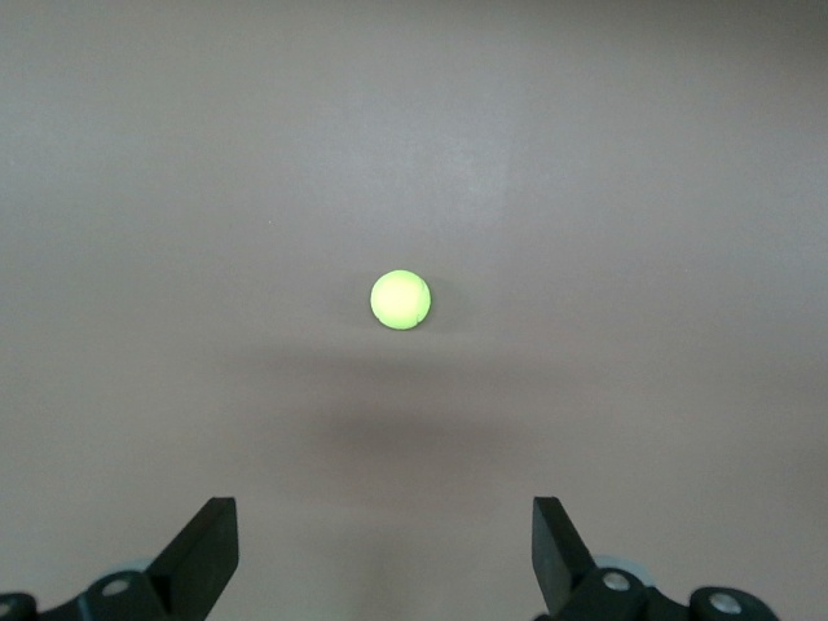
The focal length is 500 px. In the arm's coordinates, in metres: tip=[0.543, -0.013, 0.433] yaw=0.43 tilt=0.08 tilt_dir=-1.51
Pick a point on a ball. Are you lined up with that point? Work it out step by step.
Ball: at (400, 298)
Spot straight below the gripper: (419, 313)
Offset right in the image ≈ -0.020 m
Offset up in the image ≈ 0.019 m
Image right, in the arm's axes = (cos(yaw), sin(yaw)) = (cos(0.43), sin(0.43)) = (0.909, 0.417)
Image up, in the arm's axes = (-sin(yaw), cos(yaw)) = (-0.417, 0.909)
Move = offset right × image right + offset up × image up = -0.020 × (0.909, 0.417) + 0.019 × (-0.417, 0.909) = (-0.026, 0.009) m
Goal = tip + move = (0.543, -0.013) + (-0.026, 0.009) = (0.517, -0.004) m
Distance to move = √((-0.026)² + 0.009²) = 0.028 m
Lined up (within 0.02 m)? 0.028 ≥ 0.02, so no
